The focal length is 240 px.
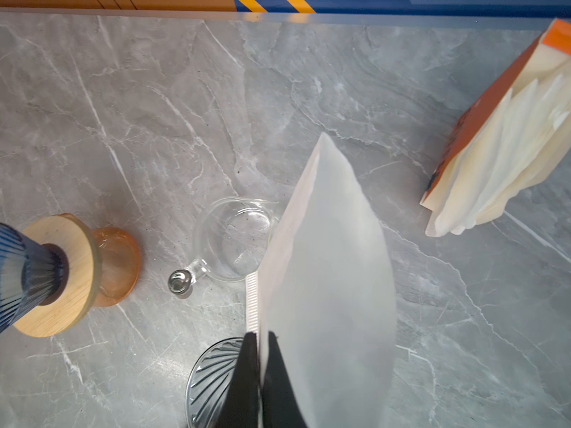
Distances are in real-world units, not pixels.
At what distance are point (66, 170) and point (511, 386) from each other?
0.659 m

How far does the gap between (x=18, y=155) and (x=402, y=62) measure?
2.104 feet

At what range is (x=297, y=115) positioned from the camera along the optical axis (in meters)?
0.352

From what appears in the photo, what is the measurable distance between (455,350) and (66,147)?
2.042 feet

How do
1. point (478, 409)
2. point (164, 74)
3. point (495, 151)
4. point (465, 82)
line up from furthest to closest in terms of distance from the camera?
1. point (164, 74)
2. point (465, 82)
3. point (478, 409)
4. point (495, 151)

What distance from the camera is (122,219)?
348 mm

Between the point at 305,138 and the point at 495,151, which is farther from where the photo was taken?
the point at 305,138

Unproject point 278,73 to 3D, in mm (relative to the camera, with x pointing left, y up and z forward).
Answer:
(12, 202, 363)

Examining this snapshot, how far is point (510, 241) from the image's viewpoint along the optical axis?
311 millimetres

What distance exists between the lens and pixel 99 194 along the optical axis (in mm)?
356

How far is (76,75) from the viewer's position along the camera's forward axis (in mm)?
391

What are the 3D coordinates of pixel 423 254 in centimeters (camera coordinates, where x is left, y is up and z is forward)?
(-16.8, -4.7, 31.5)

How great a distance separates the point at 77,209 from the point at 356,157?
1.421 ft

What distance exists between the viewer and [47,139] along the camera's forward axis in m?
0.377

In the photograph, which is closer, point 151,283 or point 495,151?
point 495,151

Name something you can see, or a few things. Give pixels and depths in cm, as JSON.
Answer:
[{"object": "orange cup", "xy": [117, 261], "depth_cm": 31.9}, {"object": "wooden collar", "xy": [81, 277], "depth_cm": 23.5}]

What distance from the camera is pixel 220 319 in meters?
0.319

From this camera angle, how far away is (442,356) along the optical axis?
299mm
